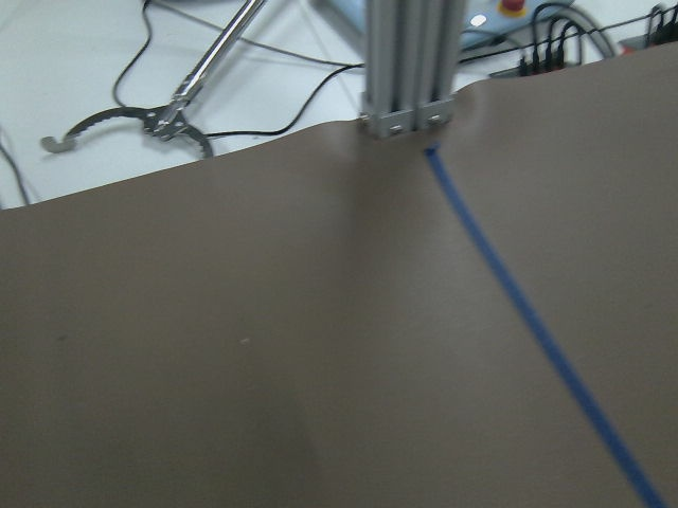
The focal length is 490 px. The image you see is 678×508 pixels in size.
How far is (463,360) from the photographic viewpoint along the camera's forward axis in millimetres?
283

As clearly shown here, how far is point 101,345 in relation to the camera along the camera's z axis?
0.989 feet

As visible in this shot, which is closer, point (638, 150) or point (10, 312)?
point (10, 312)

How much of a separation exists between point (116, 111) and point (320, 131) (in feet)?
0.986

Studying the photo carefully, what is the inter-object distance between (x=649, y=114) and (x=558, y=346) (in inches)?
8.12

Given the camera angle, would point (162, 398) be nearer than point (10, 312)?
Yes

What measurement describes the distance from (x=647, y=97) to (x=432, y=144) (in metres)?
0.169

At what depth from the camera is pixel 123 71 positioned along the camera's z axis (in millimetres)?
601

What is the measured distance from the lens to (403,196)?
346 mm

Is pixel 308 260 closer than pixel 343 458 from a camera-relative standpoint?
No

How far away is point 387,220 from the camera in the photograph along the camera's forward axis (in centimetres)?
33.6

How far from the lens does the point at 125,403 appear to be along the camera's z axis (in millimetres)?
284

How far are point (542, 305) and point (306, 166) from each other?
0.614 feet

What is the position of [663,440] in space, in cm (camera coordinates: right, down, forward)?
(16.5, 9.4, 24.8)

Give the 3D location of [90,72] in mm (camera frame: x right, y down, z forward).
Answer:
(-307, -227, 605)

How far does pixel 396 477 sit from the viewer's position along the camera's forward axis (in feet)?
0.838

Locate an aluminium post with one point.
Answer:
(407, 64)

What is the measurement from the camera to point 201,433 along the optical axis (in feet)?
0.894
